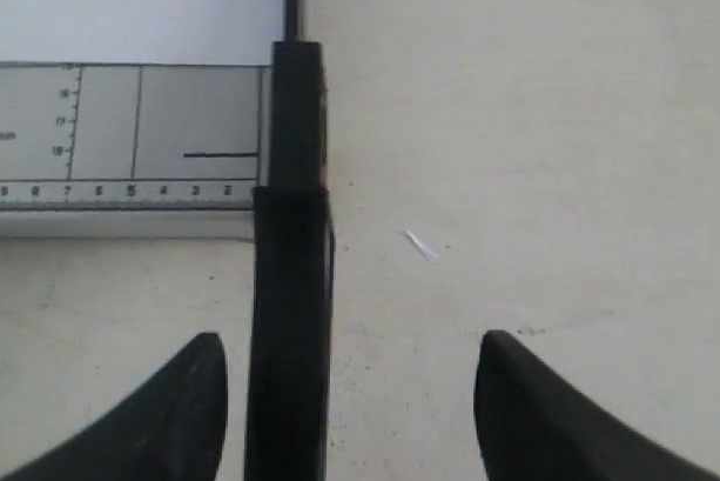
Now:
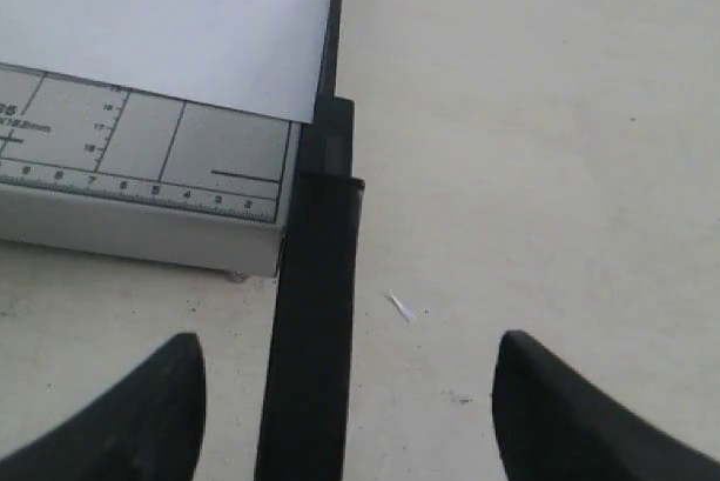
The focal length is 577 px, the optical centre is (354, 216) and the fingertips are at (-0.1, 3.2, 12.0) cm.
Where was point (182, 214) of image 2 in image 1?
[162, 214]
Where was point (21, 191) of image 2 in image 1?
[4, 215]
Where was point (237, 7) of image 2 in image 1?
out of view
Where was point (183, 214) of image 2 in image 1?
[161, 213]
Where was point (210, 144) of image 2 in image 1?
[178, 119]
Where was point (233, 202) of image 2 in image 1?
[211, 191]
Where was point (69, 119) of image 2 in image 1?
[30, 118]
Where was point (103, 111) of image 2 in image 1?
[61, 99]
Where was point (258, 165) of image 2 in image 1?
[232, 137]
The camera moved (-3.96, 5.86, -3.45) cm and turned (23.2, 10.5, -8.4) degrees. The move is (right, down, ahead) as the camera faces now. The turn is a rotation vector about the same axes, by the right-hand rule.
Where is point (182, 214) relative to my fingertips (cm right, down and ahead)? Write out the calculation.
Match in image 1: (162, 214)
Lens distortion: small
Without the rotation = (162, 214) rotated by (-23.2, -10.5, 8.4) degrees = (-3, 428)
Disparity in y = 428 - 214 = 214 px
Pixels from centre = 428 - 216 = 212 px
Depth = (focal length * move down - pixels from centre * move ahead) / disparity = (577 * 5.86 - 212 * (-3.45)) / 214 = (3381.22 - (-731.4)) / 214 = 4112.62 / 214 = 19.2 cm
Right of the camera = (x - centre x) * depth / focal length = (182 - 354) * 19.2 / 577 = -5.7 cm
Down from the camera = (y - centre y) * depth / focal length = (214 - 216) * 19.2 / 577 = -0.1 cm
From the fingertips = (right, down, depth) - fingertips = (-5.7, -0.1, 19.2) - (-0.1, 3.2, 12.0) = (-5.6, -3.3, 7.2) cm
Between the fingers? no
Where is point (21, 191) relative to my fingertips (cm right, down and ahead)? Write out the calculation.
Match in image 1: (4, 215)
Lens distortion: small
Without the rotation = (4, 215) rotated by (-23.2, -10.5, 8.4) degrees = (-210, 406)
Disparity in x = -210 - 21 = -231 px
Pixels from centre = -210 - 354 = -564 px
Depth = (focal length * move right - pixels from centre * move ahead) / disparity = (577 * (-3.96) - (-564) * (-3.45)) / (-231) = (-2284.92 - 1945.8) / (-231) = -4230.72 / (-231) = 18.3 cm
Right of the camera: about -10.4 cm
Down from the camera: about -0.8 cm
From the fingertips = (right, down, depth) - fingertips = (-10.4, -0.8, 18.3) - (-0.1, 3.2, 12.0) = (-10.3, -4.0, 6.3) cm
Between the fingers? no
